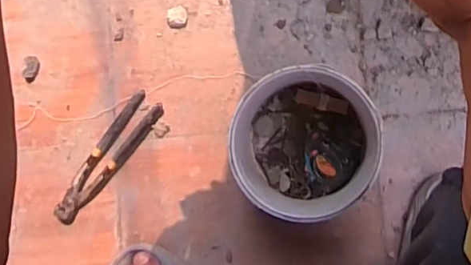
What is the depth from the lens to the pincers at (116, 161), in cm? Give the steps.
Edge pixels: (156, 103), (63, 224)
Physical span across the line of sight ≈ 23.0 cm
Apparent span = sqrt((156 - 63)^2 + (224 - 103)^2) = 153 px
Focal length ≈ 520 px
Distance = focal length * physical span / apparent span = 520 * 23.0 / 153 = 78.2 cm
